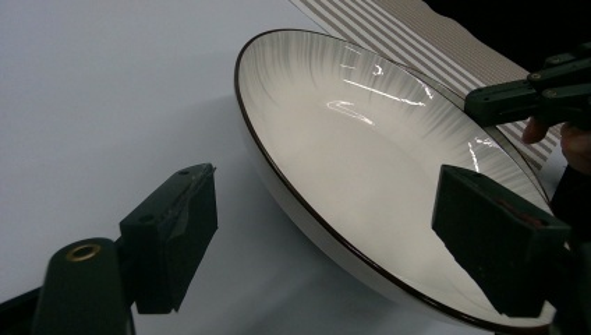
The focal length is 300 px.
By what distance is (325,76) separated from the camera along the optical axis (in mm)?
218

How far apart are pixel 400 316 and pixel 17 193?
0.618 ft

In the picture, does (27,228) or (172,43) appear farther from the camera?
(172,43)

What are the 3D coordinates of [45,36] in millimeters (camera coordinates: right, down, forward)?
(-162, -85, 194)

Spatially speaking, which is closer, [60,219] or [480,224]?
[480,224]

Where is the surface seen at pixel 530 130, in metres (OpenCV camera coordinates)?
(0.171, -0.027, 0.219)

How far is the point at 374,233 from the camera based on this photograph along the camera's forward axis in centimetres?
16.5

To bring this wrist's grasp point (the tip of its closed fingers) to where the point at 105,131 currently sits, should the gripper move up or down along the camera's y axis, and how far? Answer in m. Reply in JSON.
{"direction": "up", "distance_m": 0.027}

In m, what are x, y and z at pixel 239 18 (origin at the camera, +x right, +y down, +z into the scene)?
(-0.054, -0.142, 0.288)

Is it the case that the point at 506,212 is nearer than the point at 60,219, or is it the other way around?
the point at 506,212

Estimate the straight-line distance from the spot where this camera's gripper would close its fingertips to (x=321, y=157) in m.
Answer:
0.08

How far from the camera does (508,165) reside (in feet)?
0.65

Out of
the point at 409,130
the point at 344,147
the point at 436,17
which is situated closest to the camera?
the point at 344,147

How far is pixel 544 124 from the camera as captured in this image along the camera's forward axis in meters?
0.21

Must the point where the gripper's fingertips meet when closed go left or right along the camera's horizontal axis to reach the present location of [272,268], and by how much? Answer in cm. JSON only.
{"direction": "left", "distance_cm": 2.1}

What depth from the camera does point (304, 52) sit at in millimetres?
203

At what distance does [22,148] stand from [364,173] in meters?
0.18

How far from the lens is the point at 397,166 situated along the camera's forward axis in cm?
21.0

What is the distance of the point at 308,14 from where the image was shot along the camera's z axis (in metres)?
0.34

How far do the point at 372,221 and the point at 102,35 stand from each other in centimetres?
22.3

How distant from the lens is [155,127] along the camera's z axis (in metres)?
0.18

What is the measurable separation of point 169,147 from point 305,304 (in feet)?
0.37

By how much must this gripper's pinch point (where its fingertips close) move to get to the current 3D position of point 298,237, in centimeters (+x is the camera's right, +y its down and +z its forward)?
(-0.8, 3.0, 5.1)

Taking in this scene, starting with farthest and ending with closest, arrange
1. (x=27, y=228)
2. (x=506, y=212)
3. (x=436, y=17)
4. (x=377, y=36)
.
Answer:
(x=436, y=17) → (x=377, y=36) → (x=27, y=228) → (x=506, y=212)

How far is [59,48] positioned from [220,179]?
0.14m

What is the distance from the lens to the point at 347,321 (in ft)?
0.47

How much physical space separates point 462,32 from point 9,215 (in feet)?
1.91
